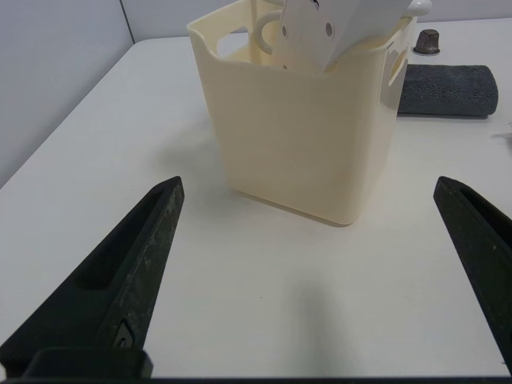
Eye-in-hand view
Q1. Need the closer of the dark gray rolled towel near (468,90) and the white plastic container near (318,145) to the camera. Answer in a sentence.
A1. In this photo, of the dark gray rolled towel near (468,90) and the white plastic container near (318,145), the one closer to the camera is the white plastic container.

